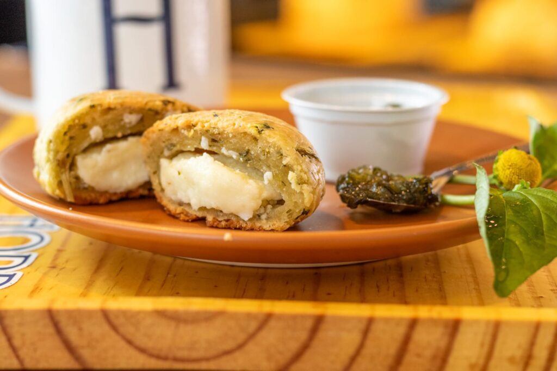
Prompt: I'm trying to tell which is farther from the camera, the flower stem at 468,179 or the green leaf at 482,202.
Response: the flower stem

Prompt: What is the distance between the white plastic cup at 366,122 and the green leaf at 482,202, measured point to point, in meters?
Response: 0.105 meters

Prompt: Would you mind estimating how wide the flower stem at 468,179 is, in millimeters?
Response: 3 millimeters

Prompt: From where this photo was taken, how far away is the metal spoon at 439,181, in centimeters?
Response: 37.2 centimeters

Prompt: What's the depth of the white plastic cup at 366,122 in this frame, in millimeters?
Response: 391 millimeters

